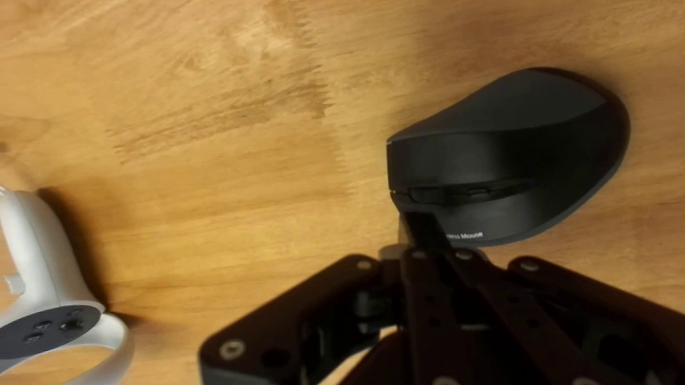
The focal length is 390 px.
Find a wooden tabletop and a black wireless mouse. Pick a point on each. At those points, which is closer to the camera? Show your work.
Wooden tabletop: pixel (230, 214), depth: about 24.0 cm
Black wireless mouse: pixel (508, 155), depth: about 16.0 cm
Compare the depths: 16.0 < 24.0
Closer to the camera: black wireless mouse
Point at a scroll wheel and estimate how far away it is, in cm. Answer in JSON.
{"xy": [427, 196], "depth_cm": 17.8}
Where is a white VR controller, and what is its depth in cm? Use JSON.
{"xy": [47, 272], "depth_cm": 24.9}
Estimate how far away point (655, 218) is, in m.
0.190
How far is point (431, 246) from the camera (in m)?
0.138
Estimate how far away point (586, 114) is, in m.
0.155
